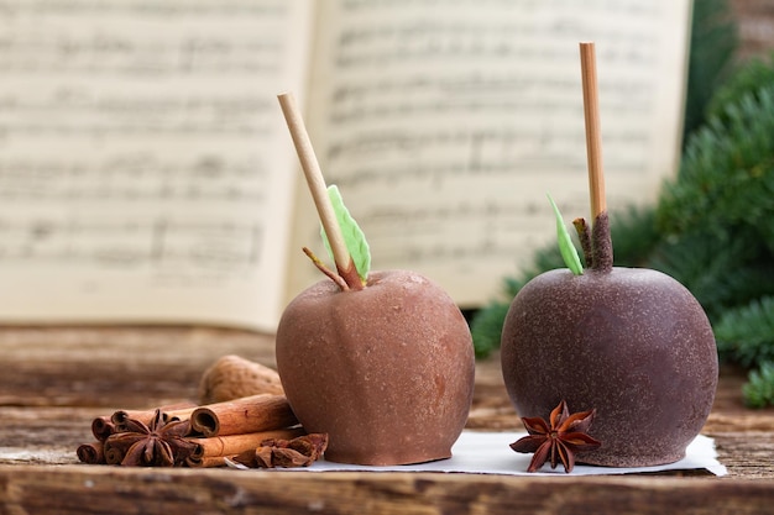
- the dark chocolate covered apple located at (610, 343) - width (centimeters): 7
- camera depth of the dark chocolate covered apple located at (610, 343) (centimeters): 54
- the dark chocolate covered apple located at (610, 343) length estimate (centimeters): 14
- length of the bundle of cinnamon sticks (centimeters): 8
- the white paper napkin major axis length (centimeters): 17
- the white paper napkin camera distance (centimeters): 55
